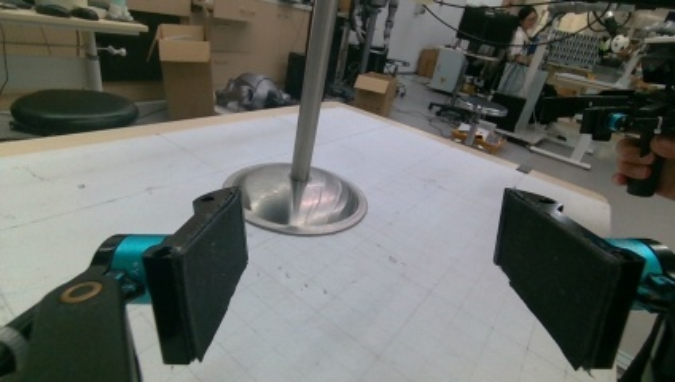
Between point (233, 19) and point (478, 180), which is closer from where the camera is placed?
point (478, 180)

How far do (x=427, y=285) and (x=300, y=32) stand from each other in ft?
11.22

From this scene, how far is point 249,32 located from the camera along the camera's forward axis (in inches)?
110.74

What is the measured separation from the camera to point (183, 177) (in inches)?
14.01

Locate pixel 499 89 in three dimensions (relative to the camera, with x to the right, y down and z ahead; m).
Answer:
(1.585, -0.991, 3.379)

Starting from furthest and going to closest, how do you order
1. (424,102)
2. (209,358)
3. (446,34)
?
(446,34)
(424,102)
(209,358)

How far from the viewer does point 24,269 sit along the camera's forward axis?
0.22m

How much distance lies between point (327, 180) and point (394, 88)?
293.2cm

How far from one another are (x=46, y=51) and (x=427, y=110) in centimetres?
306.6

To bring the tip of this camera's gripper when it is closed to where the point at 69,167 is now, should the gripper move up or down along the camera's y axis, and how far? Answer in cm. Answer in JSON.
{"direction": "up", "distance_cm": 3.0}

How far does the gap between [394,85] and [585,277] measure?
3.21 m

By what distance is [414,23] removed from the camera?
4197 millimetres

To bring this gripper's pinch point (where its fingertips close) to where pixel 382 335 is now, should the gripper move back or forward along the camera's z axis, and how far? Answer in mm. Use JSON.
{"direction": "forward", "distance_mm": 106}

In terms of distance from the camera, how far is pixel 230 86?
2665 mm

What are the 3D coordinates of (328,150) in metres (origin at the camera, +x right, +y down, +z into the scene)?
(-0.013, -0.058, 0.494)

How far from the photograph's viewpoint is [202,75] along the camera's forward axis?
212.6 cm

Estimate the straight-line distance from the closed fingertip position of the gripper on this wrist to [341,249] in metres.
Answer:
0.18

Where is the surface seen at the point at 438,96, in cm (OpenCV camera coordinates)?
(123.6, -115.8, 422.9)

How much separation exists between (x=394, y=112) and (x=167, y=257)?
3398mm

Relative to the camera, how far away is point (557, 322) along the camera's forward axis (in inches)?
3.10

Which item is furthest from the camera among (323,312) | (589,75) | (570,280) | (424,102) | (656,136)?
(424,102)

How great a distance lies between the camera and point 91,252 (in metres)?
0.24

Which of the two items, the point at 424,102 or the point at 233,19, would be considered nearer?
the point at 233,19

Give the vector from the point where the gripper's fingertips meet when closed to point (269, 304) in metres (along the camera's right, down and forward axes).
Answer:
(-0.054, 0.067, 0.112)

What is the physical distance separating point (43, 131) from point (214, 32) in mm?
1898

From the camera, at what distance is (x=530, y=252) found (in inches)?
3.52
